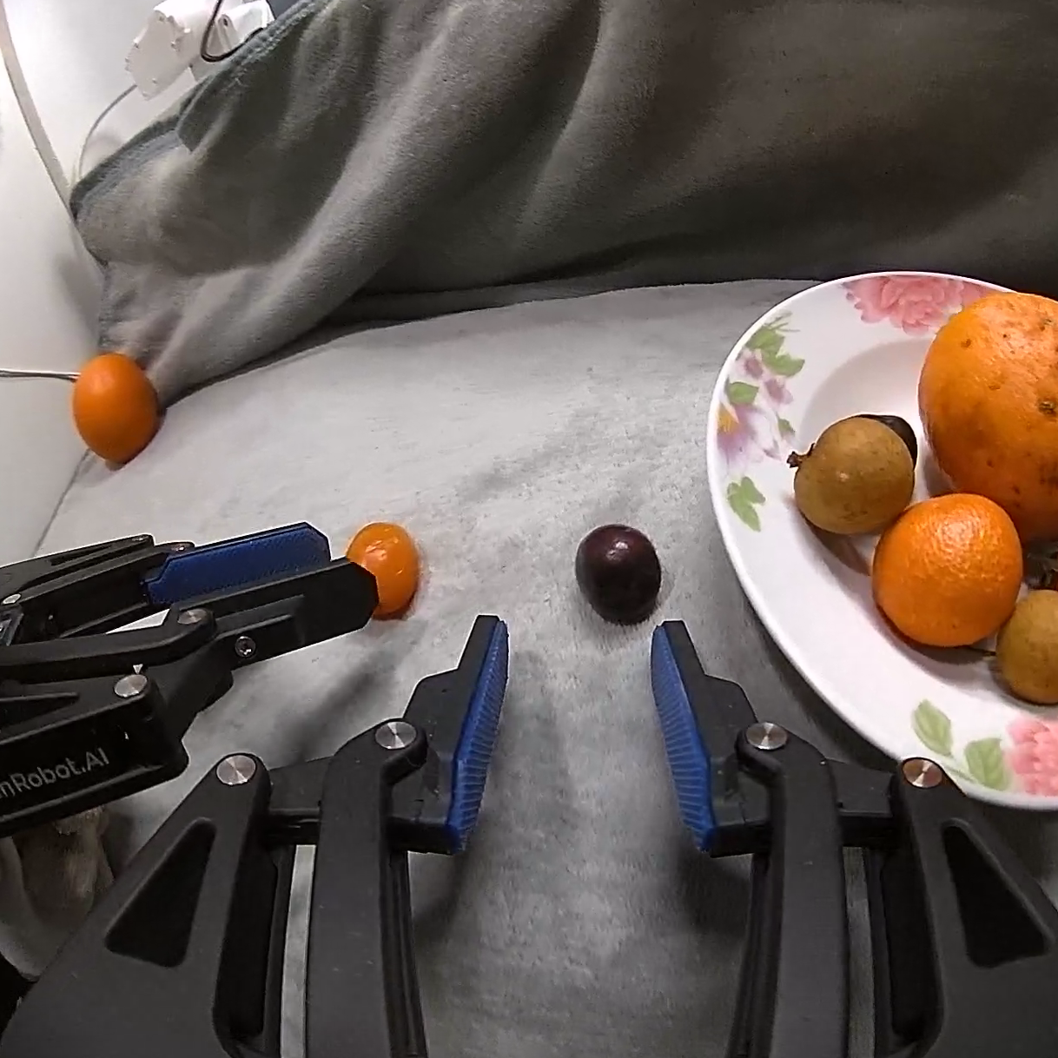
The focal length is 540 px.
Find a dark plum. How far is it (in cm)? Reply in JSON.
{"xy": [618, 572], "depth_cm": 12.7}
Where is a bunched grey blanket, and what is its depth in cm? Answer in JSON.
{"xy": [613, 125], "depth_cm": 17.3}
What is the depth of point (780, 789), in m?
0.063
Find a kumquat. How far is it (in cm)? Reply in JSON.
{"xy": [387, 563], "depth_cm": 14.6}
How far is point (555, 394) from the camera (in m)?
0.198
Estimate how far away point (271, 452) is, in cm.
22.2
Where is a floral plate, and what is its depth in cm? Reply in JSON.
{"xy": [873, 682], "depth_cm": 8.8}
